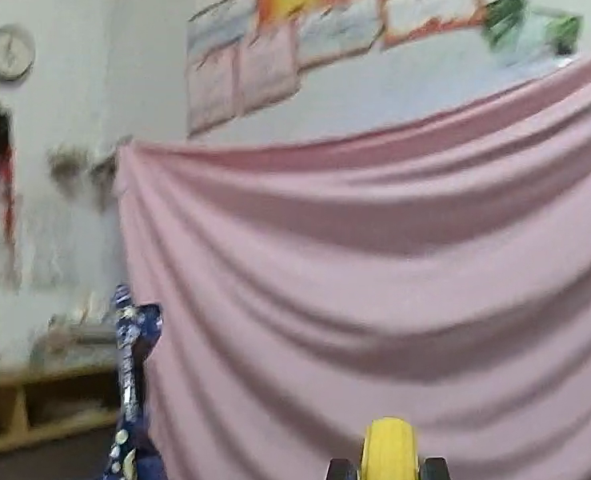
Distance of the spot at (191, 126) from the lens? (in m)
Somewhere near 1.510 m.
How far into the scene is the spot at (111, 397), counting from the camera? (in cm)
Estimated at 122.3 cm.
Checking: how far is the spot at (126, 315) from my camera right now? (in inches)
Roughly 8.8 in.
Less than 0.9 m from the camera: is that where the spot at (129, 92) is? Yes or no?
No
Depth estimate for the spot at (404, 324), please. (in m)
I'd estimate 1.011 m.
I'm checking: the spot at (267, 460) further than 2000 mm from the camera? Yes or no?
No
